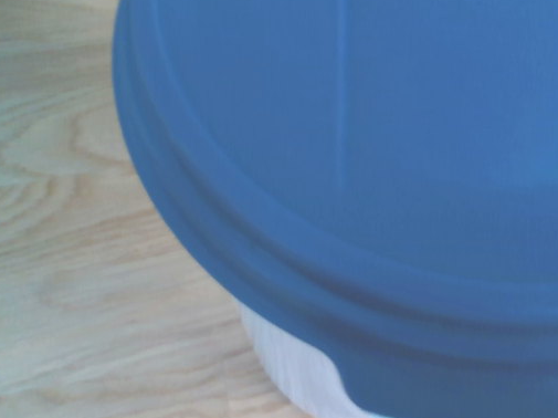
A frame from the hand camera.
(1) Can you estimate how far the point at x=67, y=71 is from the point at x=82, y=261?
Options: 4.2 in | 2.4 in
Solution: 4.2 in
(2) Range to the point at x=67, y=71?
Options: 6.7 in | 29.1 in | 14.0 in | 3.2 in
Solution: 14.0 in
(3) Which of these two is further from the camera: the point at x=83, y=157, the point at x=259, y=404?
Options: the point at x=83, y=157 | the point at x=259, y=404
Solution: the point at x=83, y=157
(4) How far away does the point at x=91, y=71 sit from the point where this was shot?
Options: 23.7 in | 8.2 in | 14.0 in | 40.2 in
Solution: 14.0 in
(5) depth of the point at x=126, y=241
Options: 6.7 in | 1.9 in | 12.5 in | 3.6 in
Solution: 12.5 in
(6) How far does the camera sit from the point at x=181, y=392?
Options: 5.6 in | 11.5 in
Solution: 11.5 in
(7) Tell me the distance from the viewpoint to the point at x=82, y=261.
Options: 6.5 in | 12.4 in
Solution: 12.4 in
